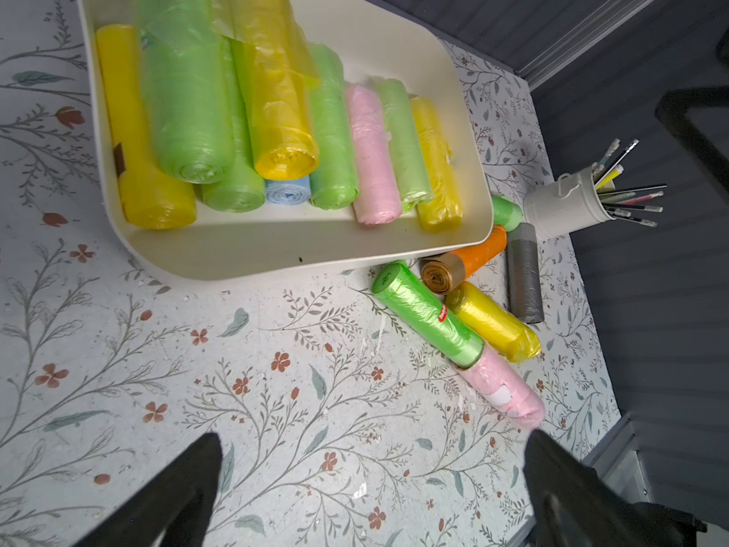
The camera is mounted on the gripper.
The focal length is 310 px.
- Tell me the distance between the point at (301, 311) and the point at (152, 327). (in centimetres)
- 11.6 centimetres
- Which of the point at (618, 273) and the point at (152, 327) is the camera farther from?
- the point at (618, 273)
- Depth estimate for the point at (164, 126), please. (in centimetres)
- 18.7 centimetres
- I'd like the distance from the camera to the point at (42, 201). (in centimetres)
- 21.1 centimetres
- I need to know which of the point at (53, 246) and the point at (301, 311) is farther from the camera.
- the point at (301, 311)
